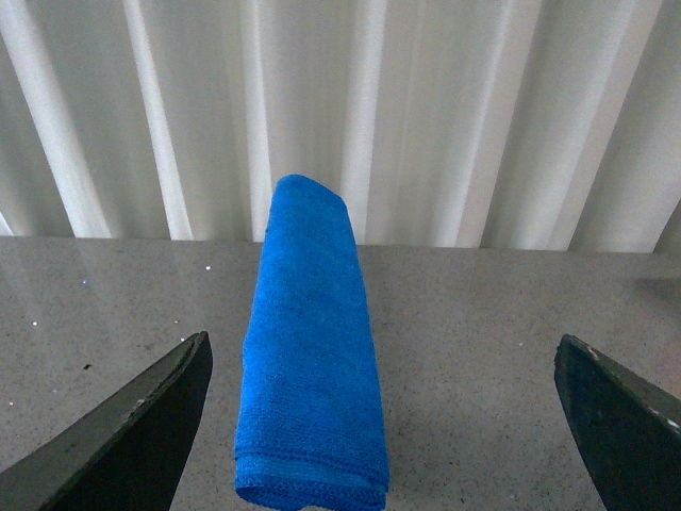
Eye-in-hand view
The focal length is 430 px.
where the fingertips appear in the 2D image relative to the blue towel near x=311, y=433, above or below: above
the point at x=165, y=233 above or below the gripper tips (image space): above
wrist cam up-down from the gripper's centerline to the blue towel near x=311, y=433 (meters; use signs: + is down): 0.143
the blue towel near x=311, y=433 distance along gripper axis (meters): 0.088
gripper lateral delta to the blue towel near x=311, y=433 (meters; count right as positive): -0.026
